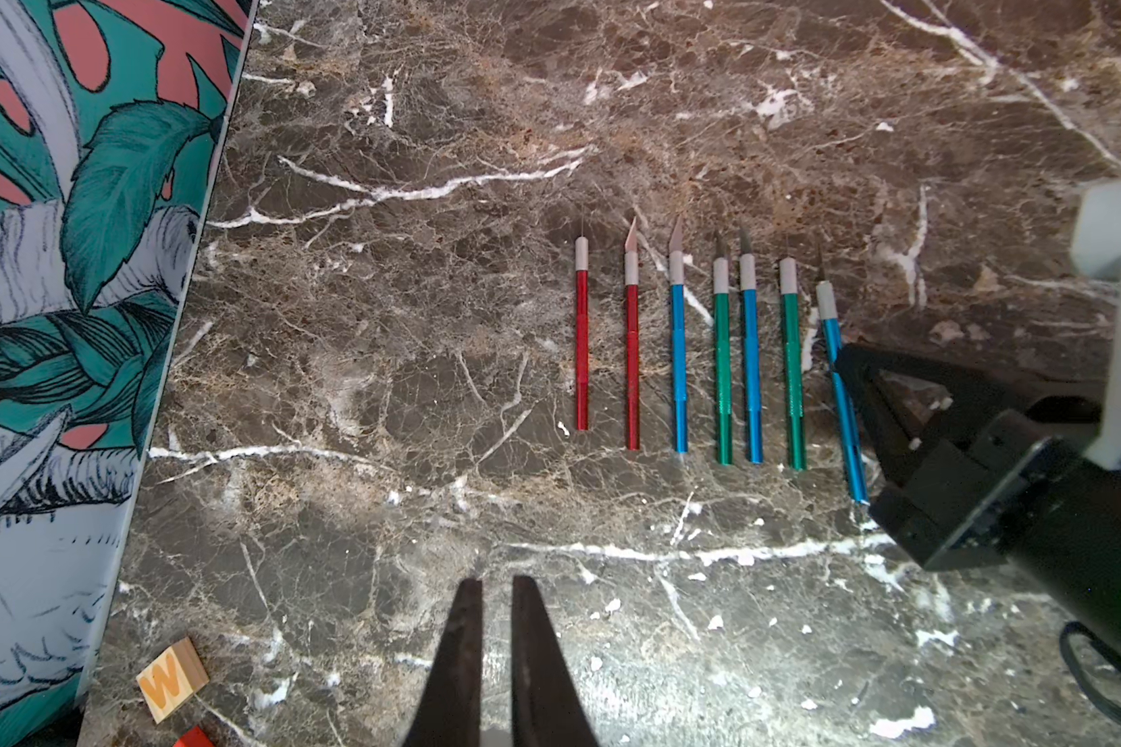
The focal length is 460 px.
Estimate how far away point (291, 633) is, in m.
0.285
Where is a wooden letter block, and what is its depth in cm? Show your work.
Location: (172, 675)
Endpoints: (154, 660), (187, 698)
Size in the image = √((187 - 154)² + (698 - 660)²) = 50 px
Actual size ≈ 3.0 cm
Distance from the camera = focal length × actual size / size in the image = 460 × 3.0 / 50 = 27.6 cm
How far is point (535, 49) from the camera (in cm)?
33.0
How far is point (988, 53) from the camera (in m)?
0.279
